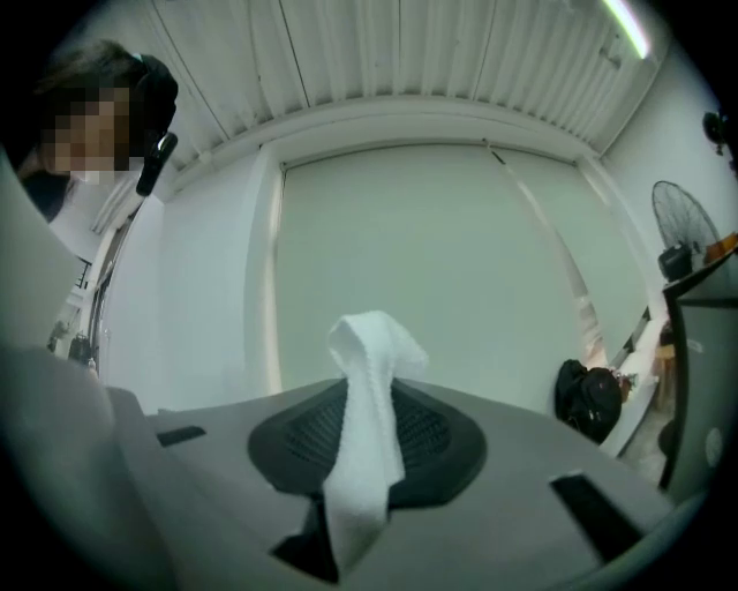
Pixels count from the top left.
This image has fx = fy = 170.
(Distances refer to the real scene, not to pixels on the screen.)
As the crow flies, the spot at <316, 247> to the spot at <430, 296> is 0.582 metres.
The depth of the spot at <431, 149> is 1.080 metres.
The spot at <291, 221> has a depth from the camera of 0.889 metres.
